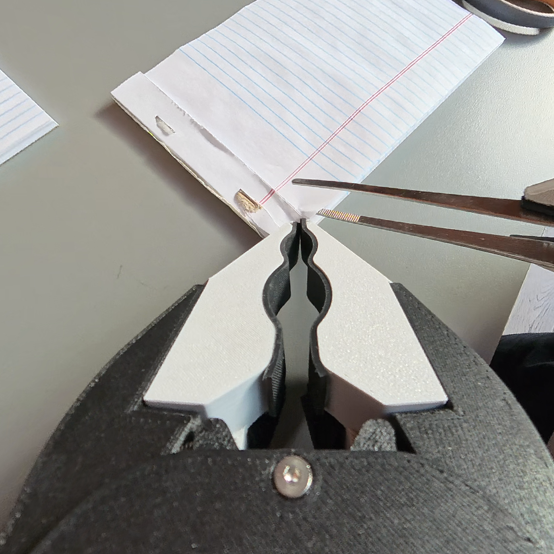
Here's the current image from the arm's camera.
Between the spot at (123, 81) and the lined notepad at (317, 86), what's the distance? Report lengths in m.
0.110m
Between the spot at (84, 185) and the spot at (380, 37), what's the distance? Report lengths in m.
0.192m
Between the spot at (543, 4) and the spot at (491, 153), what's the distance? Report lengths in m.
0.132m
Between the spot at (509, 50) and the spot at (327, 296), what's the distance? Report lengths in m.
0.222m
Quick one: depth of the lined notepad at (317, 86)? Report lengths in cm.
17.5cm
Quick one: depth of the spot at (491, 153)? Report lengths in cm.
16.6cm
